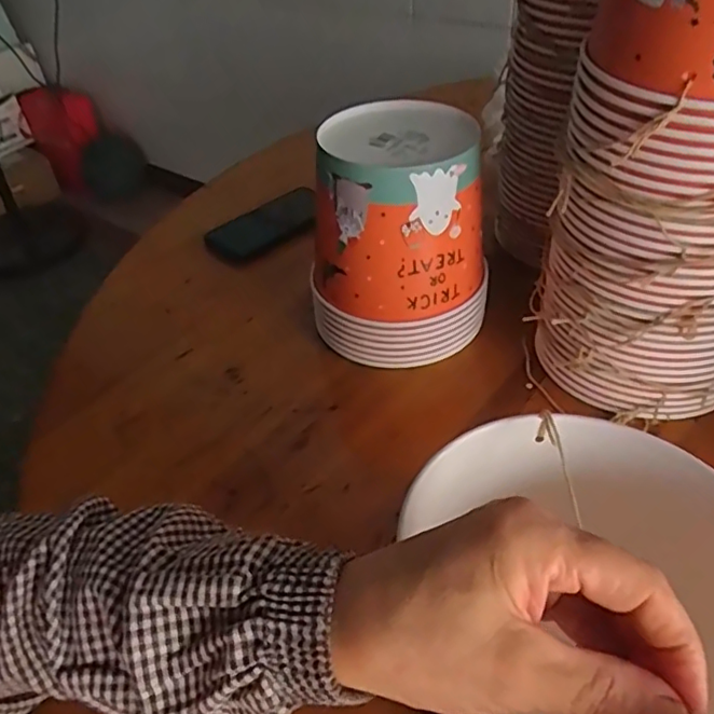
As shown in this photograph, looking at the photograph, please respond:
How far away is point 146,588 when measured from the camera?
22.6 centimetres

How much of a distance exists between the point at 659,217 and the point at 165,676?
0.362 m

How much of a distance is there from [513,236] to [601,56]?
27.3cm

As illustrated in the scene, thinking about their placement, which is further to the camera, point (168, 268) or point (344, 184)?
point (168, 268)

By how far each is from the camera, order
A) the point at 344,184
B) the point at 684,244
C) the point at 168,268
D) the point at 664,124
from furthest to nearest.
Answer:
the point at 168,268 → the point at 344,184 → the point at 684,244 → the point at 664,124

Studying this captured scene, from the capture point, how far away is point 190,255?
0.738 m

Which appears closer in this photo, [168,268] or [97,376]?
[97,376]

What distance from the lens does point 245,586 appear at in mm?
217

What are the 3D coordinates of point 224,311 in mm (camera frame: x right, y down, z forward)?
(-137, -48, 652)

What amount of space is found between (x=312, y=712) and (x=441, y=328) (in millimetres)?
315

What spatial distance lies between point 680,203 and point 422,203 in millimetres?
172

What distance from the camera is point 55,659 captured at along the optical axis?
238 millimetres

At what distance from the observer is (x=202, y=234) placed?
0.784m

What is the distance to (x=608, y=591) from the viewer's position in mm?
196

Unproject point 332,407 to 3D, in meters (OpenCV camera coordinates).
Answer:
(-0.021, 0.043, 0.535)

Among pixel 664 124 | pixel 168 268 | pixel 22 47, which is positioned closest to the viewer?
pixel 664 124

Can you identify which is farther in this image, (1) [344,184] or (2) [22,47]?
(2) [22,47]

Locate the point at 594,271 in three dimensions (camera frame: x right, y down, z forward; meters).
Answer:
(0.168, -0.060, 0.442)

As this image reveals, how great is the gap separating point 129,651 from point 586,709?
0.496 ft

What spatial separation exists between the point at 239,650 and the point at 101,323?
1.675 feet

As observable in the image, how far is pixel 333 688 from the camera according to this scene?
0.661 ft

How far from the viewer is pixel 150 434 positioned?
531 mm

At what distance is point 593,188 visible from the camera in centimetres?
41.7
